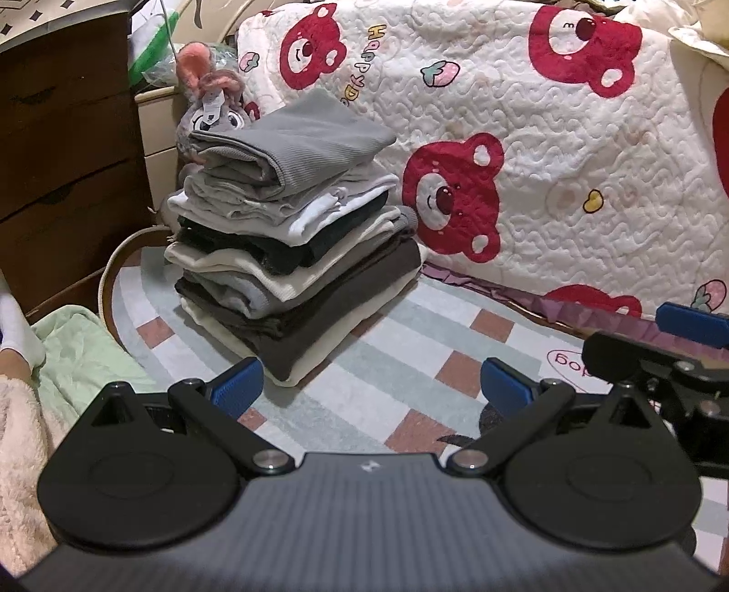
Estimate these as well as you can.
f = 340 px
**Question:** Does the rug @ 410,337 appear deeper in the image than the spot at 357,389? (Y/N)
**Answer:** Y.

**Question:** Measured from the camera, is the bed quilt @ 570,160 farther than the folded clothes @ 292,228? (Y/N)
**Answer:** Y.

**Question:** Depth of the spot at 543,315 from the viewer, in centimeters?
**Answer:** 58 cm.

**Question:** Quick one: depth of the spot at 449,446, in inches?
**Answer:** 15 in.

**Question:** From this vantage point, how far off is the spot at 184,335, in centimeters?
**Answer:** 50 cm.

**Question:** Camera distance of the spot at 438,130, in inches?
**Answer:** 22 in.

